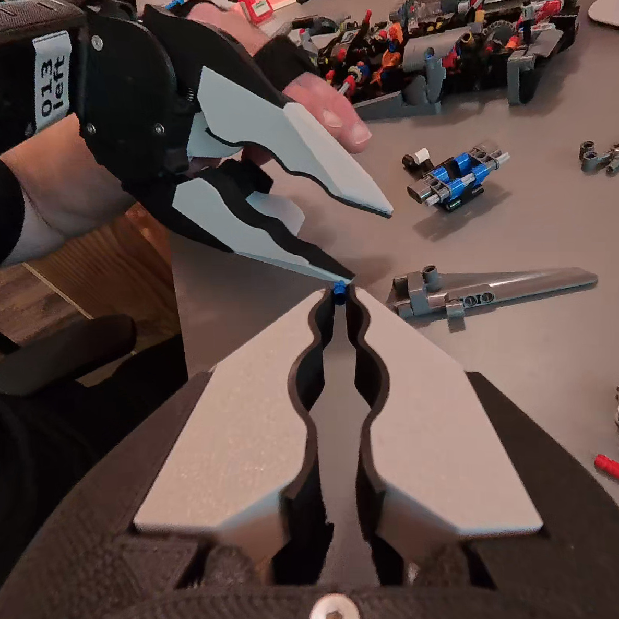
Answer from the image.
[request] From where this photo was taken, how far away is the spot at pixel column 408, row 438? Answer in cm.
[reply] 7.6 cm
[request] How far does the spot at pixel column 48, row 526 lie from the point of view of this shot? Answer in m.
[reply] 0.064 m
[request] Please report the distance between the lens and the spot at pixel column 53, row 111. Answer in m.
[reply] 0.207 m
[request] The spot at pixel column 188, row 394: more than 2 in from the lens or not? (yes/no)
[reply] yes
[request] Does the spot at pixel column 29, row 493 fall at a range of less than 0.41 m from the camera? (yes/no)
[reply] yes
